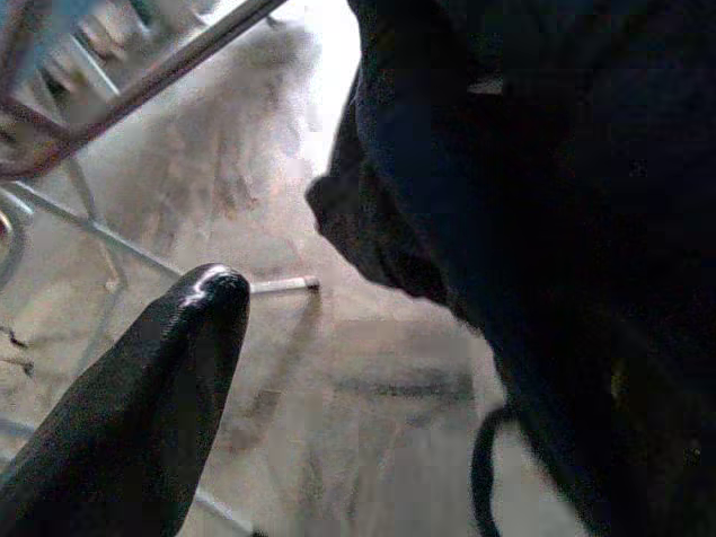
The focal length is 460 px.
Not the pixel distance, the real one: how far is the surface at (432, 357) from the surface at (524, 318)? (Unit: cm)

Approx. 79.6 centimetres

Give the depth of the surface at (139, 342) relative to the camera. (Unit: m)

Approx. 0.066 metres

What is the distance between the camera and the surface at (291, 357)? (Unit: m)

Approx. 0.925 metres

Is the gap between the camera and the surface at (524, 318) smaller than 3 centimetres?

No

